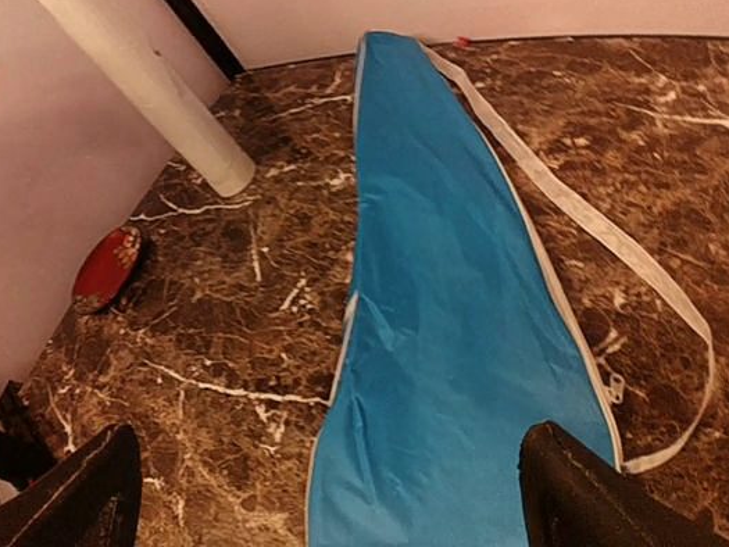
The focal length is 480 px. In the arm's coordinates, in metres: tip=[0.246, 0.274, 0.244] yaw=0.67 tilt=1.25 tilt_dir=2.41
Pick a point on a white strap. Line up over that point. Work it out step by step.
White strap: pixel (589, 220)
Going straight down, the gripper lands at: (499, 524)
Gap right in the picture: about 0.116 m
Gap up in the picture: about 0.209 m
Picture right, in the arm's axes = (cos(yaw), sin(yaw)) = (cos(0.67), sin(0.67)) = (0.784, 0.621)
Picture up, in the arm's axes = (-sin(yaw), cos(yaw)) = (-0.621, 0.784)
Move = gap right * picture right + gap up * picture up = 0.116 * (0.784, 0.621) + 0.209 * (-0.621, 0.784) = (-0.039, 0.236) m
New position = tip + move = (0.246, 0.274) + (-0.039, 0.236) = (0.207, 0.510) m
Distance to move = sqrt((-0.039)^2 + 0.236^2) = 0.239 m
Lined up to begin with (within 0.02 m)? 0.239 >= 0.02, so no
